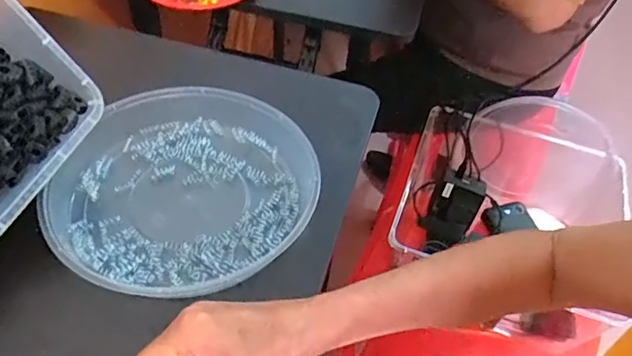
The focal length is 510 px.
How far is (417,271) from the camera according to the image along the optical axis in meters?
0.358

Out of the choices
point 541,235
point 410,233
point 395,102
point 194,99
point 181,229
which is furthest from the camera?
point 395,102

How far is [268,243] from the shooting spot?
0.446 meters

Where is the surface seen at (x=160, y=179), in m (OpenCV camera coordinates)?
(-0.149, 0.001, 0.493)

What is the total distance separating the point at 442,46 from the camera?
3.088 feet

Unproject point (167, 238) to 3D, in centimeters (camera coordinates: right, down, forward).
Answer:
(-12.9, 5.3, 44.7)

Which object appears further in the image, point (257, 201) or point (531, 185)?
point (531, 185)

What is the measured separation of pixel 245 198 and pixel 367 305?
19.2 centimetres

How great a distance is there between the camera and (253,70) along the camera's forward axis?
651mm

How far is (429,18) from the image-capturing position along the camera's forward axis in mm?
902

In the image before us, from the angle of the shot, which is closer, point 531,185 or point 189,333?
point 189,333

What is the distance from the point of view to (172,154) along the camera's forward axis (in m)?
0.513

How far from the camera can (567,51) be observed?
0.919 meters

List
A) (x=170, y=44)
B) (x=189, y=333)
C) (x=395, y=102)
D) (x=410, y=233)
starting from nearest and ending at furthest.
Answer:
(x=189, y=333), (x=170, y=44), (x=410, y=233), (x=395, y=102)

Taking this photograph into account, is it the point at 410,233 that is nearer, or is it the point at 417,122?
the point at 410,233

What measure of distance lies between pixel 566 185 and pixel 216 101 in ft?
1.983

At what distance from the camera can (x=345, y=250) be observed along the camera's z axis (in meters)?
1.476

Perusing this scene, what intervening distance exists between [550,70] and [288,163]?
25.06 inches

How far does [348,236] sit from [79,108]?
3.578 feet

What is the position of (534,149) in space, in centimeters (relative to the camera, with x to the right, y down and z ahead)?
(35.3, -4.6, 83.1)

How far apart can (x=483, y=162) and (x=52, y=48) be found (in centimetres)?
67.2

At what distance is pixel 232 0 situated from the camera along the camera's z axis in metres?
0.735

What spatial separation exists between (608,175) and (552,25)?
247mm
